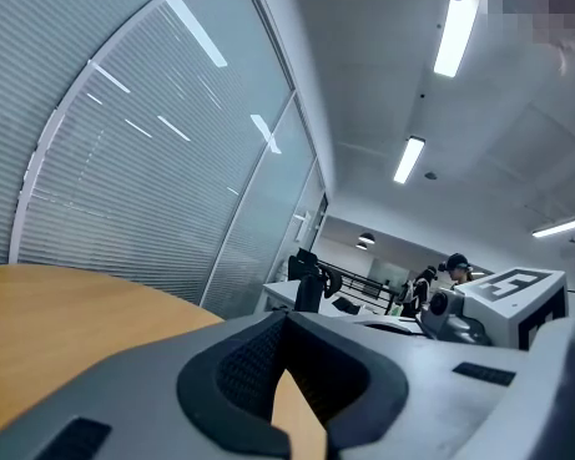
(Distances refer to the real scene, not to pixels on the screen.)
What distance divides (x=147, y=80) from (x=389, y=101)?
300.5cm

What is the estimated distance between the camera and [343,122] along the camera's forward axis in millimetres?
3007

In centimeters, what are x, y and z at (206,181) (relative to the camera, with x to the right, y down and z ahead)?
(-45.5, -27.1, 98.5)

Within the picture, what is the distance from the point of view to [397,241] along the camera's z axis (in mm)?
4086

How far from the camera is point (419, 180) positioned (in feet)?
11.866

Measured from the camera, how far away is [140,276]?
0.784 m

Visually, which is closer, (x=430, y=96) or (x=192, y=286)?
(x=192, y=286)

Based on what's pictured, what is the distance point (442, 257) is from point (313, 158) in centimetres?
398.6

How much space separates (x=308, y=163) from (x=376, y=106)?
1.548m

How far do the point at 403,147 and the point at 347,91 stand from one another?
1.507m

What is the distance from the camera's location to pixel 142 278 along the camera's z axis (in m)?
0.802

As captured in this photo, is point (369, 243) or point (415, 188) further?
point (369, 243)

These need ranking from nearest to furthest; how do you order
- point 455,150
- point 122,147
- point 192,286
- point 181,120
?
point 122,147, point 181,120, point 192,286, point 455,150

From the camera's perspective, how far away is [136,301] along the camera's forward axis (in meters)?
0.548

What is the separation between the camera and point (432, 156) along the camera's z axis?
284.8 cm

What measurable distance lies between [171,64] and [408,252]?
17.847 ft

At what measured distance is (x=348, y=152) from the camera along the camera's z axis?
3.733 m

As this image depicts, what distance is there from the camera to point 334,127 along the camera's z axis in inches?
108.10

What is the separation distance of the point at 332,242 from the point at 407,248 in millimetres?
2008

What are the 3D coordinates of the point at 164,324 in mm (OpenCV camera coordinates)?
(-397, 311, 512)

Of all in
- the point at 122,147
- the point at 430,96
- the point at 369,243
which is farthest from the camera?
the point at 369,243

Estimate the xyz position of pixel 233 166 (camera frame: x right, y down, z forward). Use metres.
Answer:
(-0.343, -0.406, 1.137)

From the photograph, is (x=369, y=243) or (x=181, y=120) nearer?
(x=181, y=120)
